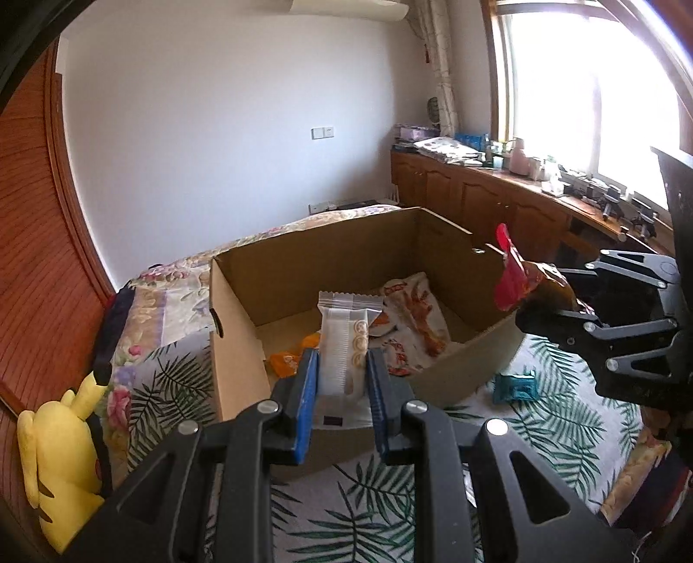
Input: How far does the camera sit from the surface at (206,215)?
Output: about 1.7 meters
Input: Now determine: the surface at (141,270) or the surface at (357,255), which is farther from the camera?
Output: the surface at (141,270)
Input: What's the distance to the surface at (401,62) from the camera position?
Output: about 1.6 meters
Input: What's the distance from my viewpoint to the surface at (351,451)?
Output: about 0.2 meters
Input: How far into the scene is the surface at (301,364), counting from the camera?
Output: about 0.1 meters
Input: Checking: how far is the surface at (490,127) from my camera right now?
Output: about 1.4 meters
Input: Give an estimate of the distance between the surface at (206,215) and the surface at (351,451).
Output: about 1.9 meters
